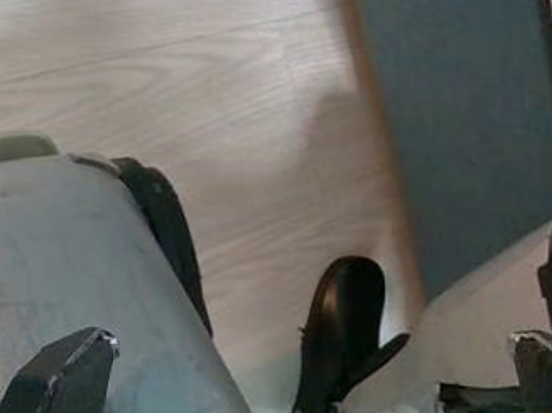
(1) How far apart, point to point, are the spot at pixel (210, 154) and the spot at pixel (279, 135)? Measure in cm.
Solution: Best guess: 6.8 cm.
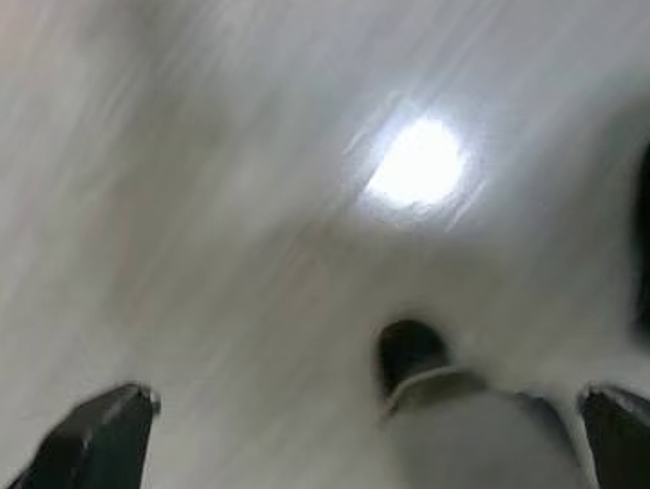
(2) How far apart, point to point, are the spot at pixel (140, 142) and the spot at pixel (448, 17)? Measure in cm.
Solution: Best guess: 28.7 cm.
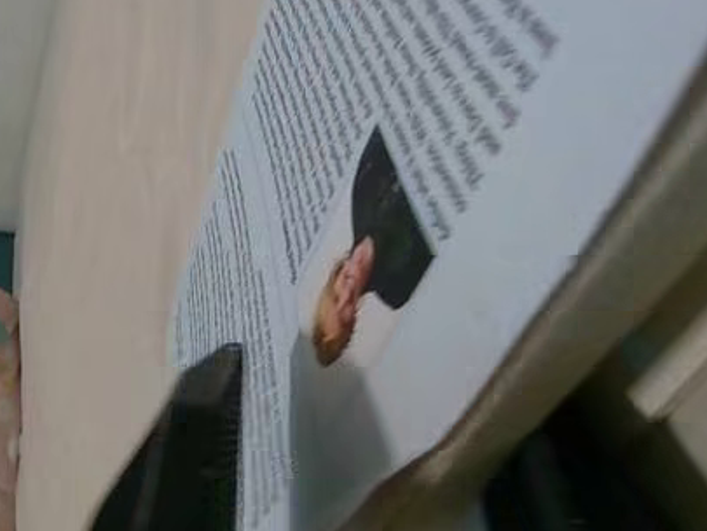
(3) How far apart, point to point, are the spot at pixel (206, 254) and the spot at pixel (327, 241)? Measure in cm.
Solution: Best guess: 10.1 cm.
